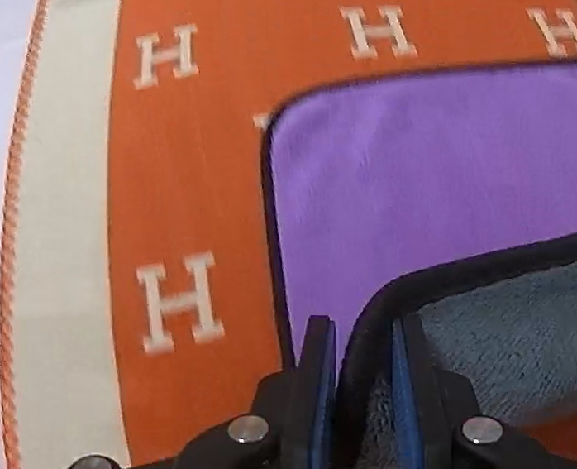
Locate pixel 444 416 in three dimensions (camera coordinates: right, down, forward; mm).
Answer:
(26, 31, 80)

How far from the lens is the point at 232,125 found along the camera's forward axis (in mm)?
312

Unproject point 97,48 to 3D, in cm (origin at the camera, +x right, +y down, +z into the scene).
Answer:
(-14.6, -13.5, 34.4)

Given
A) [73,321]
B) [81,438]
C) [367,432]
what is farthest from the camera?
[73,321]

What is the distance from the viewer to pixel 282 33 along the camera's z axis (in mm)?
338

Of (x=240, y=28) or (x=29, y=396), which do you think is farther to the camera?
(x=240, y=28)

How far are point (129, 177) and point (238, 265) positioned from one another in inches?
3.55

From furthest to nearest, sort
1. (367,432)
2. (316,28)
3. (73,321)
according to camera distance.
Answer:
(316,28)
(73,321)
(367,432)

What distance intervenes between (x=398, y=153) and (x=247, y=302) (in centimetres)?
12.2

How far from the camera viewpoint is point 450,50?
1.074 ft

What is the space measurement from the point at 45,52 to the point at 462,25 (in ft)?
1.049

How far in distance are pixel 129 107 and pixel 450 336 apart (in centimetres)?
27.0

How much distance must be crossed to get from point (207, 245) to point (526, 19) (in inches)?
11.47

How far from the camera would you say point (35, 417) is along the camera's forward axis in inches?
9.89

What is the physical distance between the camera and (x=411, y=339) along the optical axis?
10.9 cm

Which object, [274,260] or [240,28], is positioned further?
[240,28]

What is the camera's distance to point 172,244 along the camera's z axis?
285 mm

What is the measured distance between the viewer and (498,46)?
32.8 centimetres

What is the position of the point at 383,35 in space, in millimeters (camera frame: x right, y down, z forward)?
(64, -140, 334)

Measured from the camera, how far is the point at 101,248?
286 mm

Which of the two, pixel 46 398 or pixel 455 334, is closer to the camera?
pixel 455 334

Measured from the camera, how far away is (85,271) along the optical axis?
281 millimetres

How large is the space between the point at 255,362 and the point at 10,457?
6.27 inches
